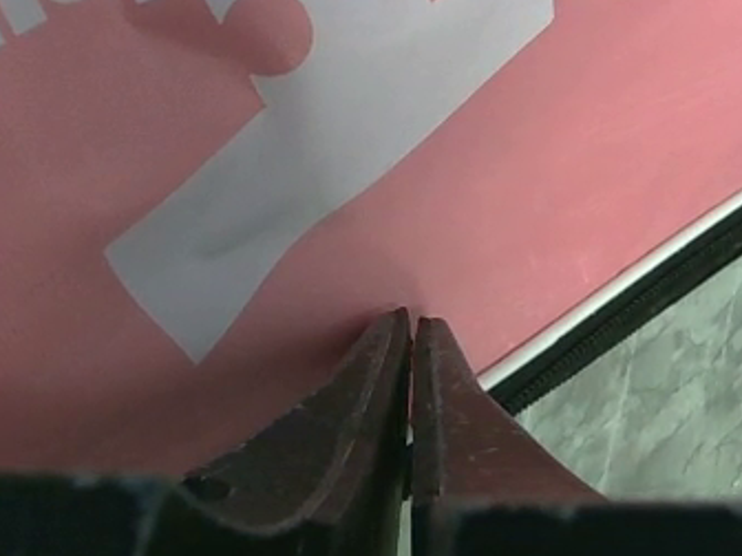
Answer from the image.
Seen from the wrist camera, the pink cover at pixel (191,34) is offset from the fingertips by 1 in left.
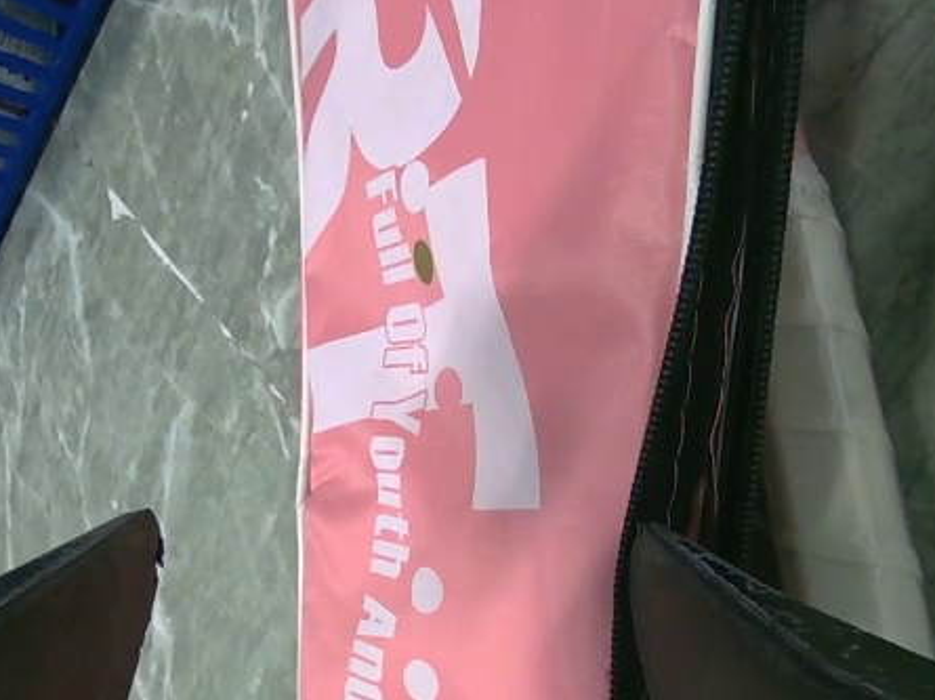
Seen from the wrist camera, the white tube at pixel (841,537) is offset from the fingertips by 3 in right.
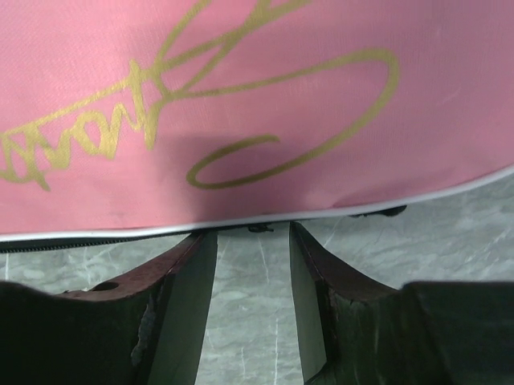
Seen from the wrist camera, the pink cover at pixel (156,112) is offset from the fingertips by 1 in left.
